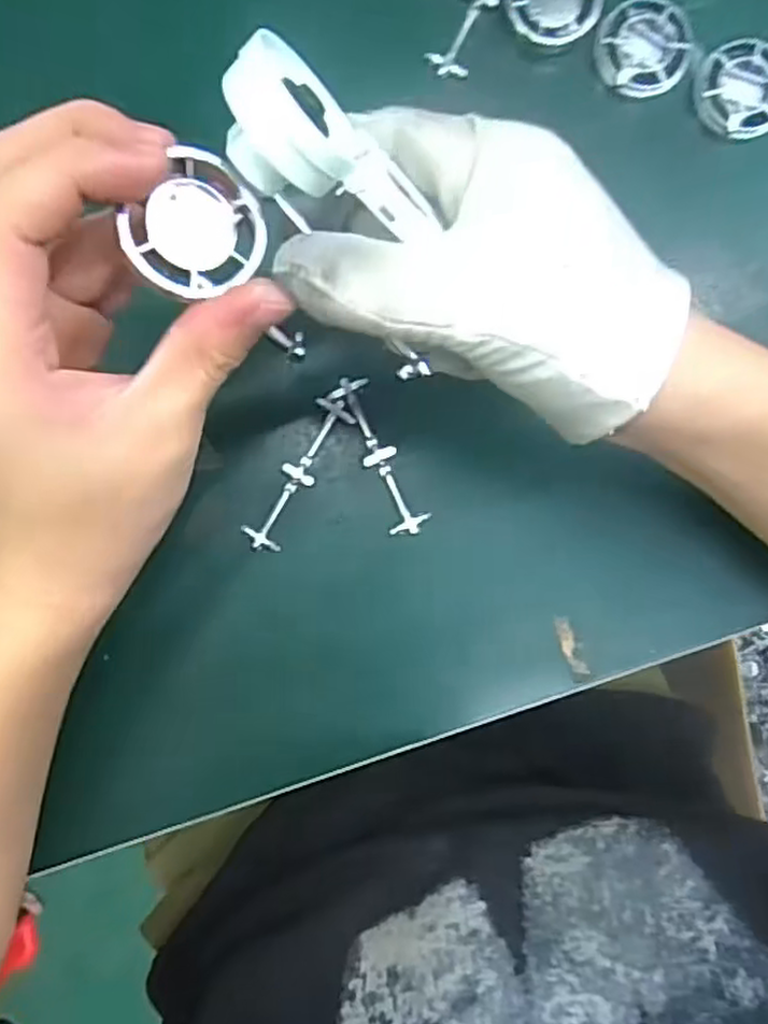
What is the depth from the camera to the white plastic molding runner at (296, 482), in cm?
32.6
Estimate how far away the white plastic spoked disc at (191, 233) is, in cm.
20.0
